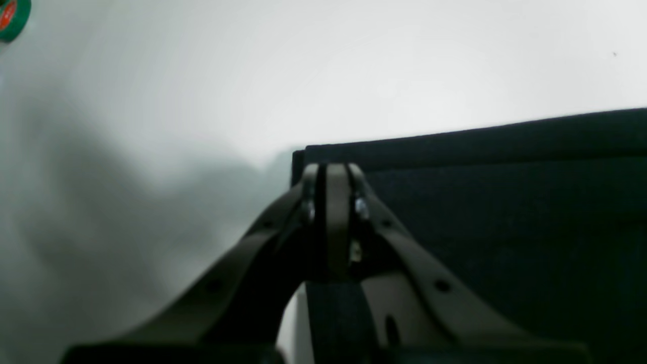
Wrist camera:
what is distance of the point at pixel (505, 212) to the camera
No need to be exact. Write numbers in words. Seven inches.
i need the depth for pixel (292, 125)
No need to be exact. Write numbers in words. Eight inches.
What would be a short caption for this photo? Gripper over dark folded cloth
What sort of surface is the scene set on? It is a plain, pale surface with a soft shadow across its left side.
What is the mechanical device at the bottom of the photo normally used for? Gripping and picking things up
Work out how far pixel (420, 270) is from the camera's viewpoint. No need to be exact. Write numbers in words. Three inches.
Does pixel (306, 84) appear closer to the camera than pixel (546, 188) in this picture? No.
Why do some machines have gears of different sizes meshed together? Gears of different sizes change the speed and turning force passed from one shaft to another.
